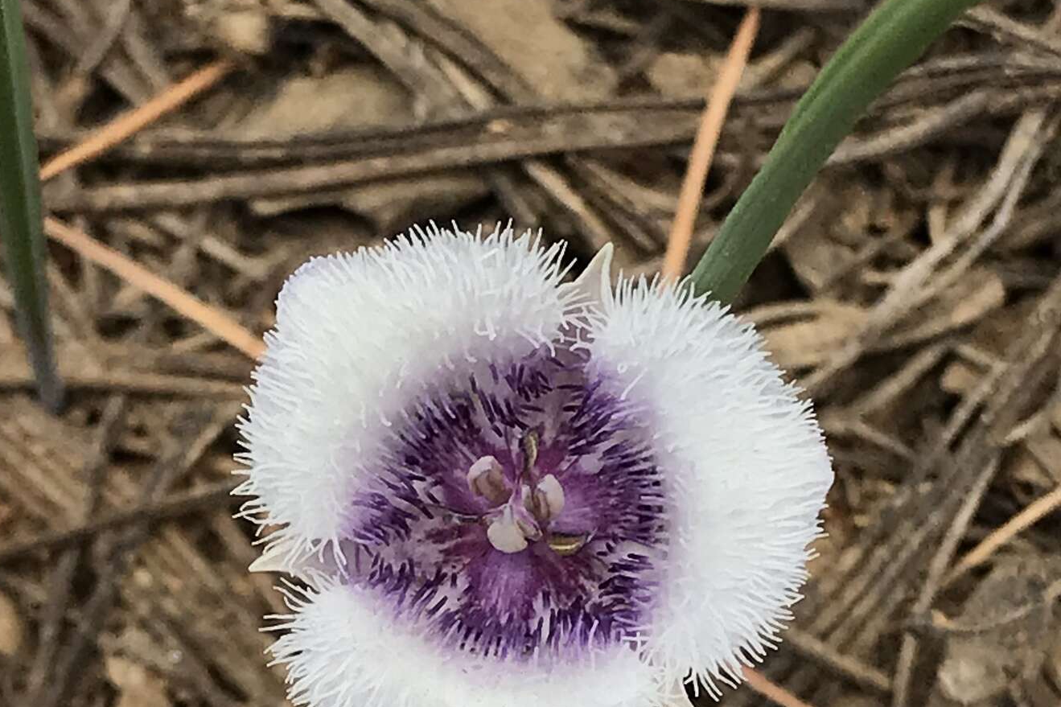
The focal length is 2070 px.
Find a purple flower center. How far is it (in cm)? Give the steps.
Position in the image: (515, 510)
Edges: (353, 566), (653, 464)
Apparent span = √((653 - 353)² + (566 - 464)²) = 317 px
Actual span ≈ 1.5 cm
Depth = focal length × actual span / apparent span = 2070 × 1.5 / 317 = 9.8 cm
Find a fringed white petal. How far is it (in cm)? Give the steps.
Position in the image: (717, 475)
Edges: (684, 284), (750, 659)
Apparent span = √((750 - 684)² + (659 - 284)²) = 381 px
Actual span ≈ 1.7 cm
Depth = focal length × actual span / apparent span = 2070 × 1.7 / 381 = 9.2 cm
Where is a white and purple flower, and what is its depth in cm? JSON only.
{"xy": [520, 513], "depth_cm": 10.0}
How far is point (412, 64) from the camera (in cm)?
11.3
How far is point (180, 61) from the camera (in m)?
0.117
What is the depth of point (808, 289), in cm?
11.3
